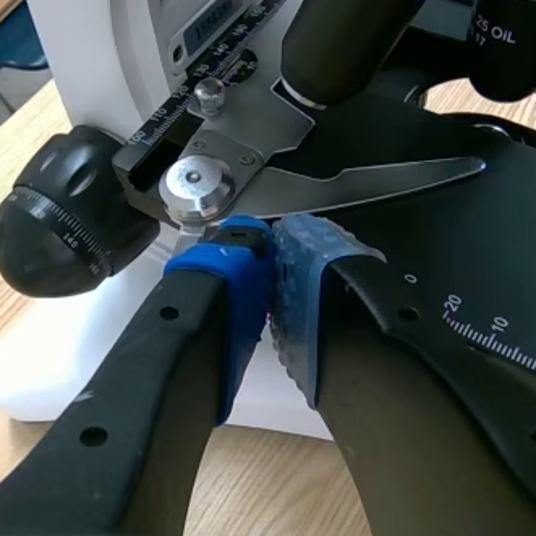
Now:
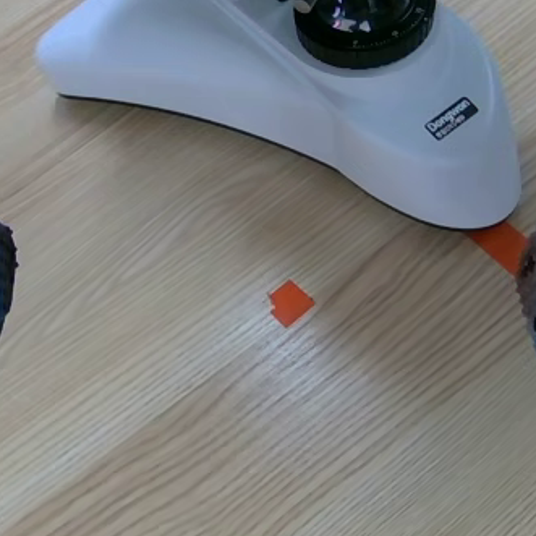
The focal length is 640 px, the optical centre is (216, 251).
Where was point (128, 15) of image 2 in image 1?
[111, 326]
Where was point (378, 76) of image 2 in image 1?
hidden
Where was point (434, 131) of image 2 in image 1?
out of view
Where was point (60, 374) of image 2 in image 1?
out of view
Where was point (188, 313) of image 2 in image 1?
out of view
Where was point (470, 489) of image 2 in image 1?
out of view
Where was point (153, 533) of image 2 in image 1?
out of view
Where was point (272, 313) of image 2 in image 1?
out of view
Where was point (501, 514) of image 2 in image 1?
out of view
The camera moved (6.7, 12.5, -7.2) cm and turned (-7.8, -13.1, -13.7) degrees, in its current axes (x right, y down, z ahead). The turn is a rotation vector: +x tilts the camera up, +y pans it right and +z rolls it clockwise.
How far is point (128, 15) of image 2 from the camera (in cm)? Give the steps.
In image 1: (111, 326)
Lens distortion: small
Without the rotation = (111, 326) rotated by (7.8, 13.1, 13.7) degrees = (253, 229)
Shift in y = 229 − 15 = 214 px
Pixels from centre = 229 − 251 = -22 px
Depth = (focal length × move down − pixels from centre × move ahead) ÷ shift = (640 × 12.5 − (-22) × (-7.2)) ÷ 214 = (8000 − 158.4) ÷ 214 = 7841.6 ÷ 214 = 36.6 cm
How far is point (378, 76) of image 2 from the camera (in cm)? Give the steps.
In image 1: hidden, so can't triangulate
Depth by eye ≈ 28.5 cm
